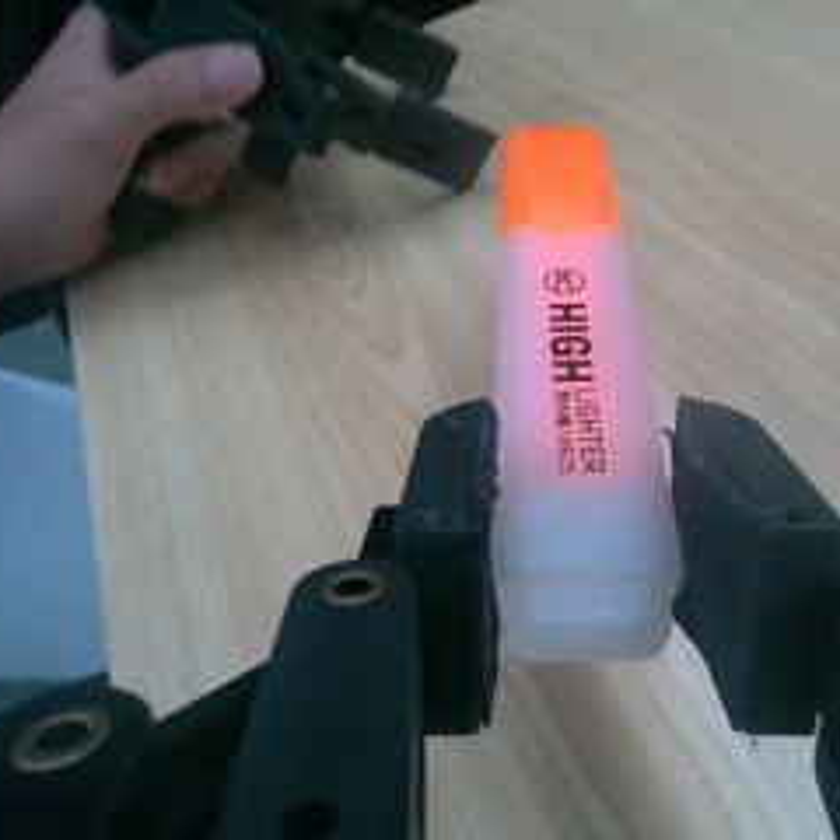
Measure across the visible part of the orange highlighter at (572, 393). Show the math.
Physical size ≈ 2.4 cm
Edges: (493, 402), (650, 385)
Size in the image = √((650 - 493)² + (402 - 385)²) = 158 px
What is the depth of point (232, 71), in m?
0.23
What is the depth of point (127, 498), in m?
0.22
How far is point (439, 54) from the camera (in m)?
0.32
